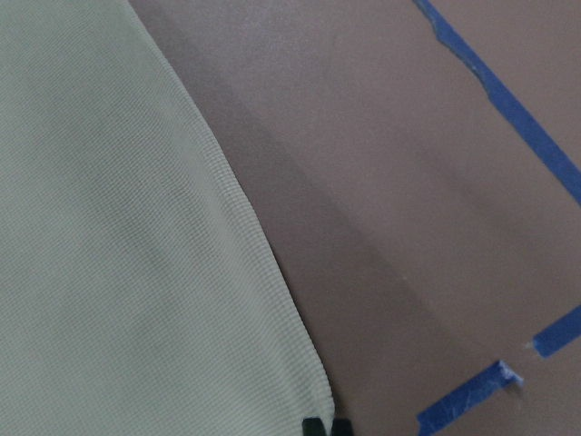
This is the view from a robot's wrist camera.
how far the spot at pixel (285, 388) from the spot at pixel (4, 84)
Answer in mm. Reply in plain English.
Roughly 234 millimetres.
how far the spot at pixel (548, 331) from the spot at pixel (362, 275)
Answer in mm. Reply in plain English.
Roughly 82 millimetres.
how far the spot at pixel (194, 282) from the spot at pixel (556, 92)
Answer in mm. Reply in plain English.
Roughly 193 millimetres.
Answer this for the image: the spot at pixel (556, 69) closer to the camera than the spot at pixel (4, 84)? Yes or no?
yes
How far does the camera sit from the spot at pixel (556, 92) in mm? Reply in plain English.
Close to 195 millimetres.
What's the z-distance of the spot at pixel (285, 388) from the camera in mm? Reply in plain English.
Estimated at 180 millimetres.
